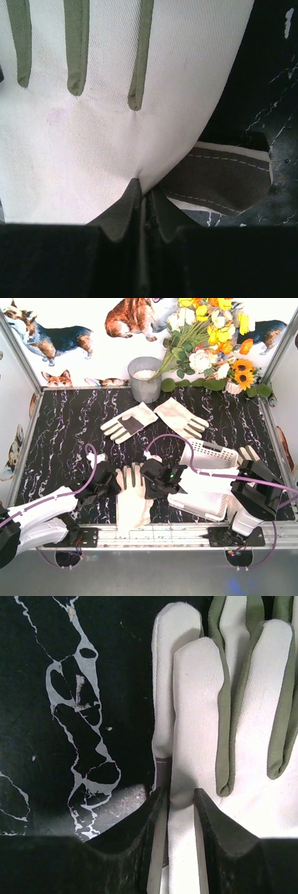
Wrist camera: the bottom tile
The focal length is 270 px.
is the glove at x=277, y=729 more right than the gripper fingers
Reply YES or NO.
YES
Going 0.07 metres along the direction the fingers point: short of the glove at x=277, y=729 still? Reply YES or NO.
NO
